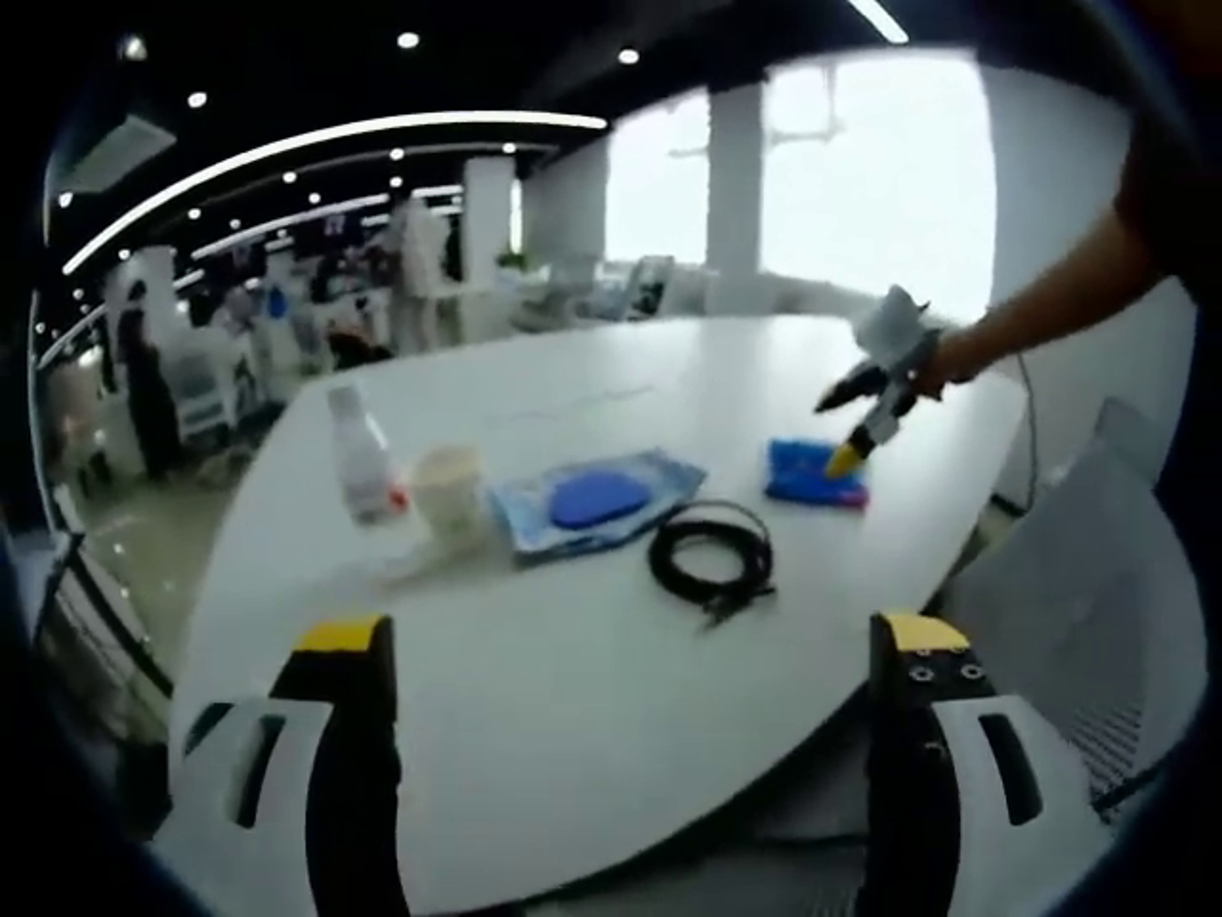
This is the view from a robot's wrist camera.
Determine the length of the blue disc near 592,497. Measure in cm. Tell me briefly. About 10.0 centimeters.
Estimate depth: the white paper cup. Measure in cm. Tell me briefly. Close to 30.5 centimeters.
